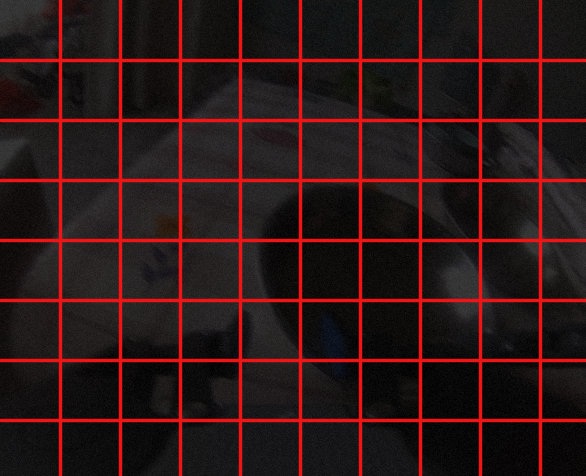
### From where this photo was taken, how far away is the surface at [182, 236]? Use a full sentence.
The distance between the lens and the surface at [182, 236] is 24.6 cm.

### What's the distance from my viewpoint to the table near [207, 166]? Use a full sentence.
Looking through the camera, the table near [207, 166] is about 32.8 cm away.

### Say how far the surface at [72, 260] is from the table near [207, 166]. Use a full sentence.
In the real scene, the surface at [72, 260] and the table near [207, 166] are separated by 17.7 cm, point to point.

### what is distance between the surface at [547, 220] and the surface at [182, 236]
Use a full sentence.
The surface at [547, 220] and the surface at [182, 236] are 64.6 cm apart.

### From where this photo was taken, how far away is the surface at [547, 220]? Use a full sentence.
The distance between the lens and the surface at [547, 220] is 48.3 cm.

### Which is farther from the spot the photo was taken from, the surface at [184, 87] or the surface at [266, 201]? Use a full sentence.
Looking at the surface at [184, 87] and the surface at [266, 201], the one further back is the surface at [184, 87].

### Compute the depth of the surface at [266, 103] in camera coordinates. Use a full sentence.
The surface at [266, 103] has a depth from the camera of 50.5 cm.

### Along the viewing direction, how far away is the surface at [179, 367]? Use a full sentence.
The z-distance from the camera to the surface at [179, 367] is 7.6 cm.

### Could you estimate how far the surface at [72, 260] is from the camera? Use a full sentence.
The camera is separated from the surface at [72, 260] by 19.7 cm.

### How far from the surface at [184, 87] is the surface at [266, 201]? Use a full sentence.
The surface at [184, 87] lies at a distance from the surface at [266, 201] of about 165.7 cm.

